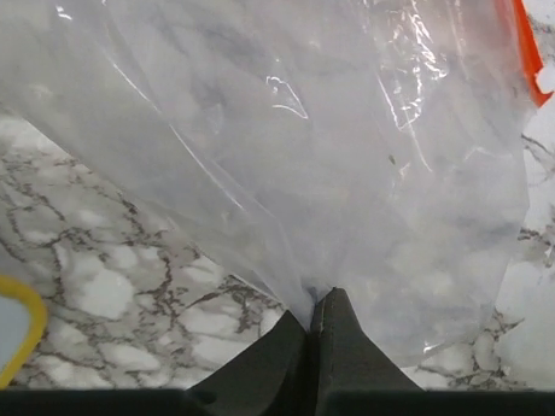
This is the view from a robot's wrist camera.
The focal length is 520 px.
- the point at (480, 239) z-depth: 285 mm.
- camera-to-point at (399, 158) distance: 269 mm.
- the point at (204, 23) range from camera: 249 mm.
- nearer of the point at (292, 359) and the point at (197, 152): The point at (292, 359).
- distance between the point at (204, 23) and the point at (439, 36): 124 mm.
- the point at (197, 152) / the point at (480, 239) distance: 161 mm.
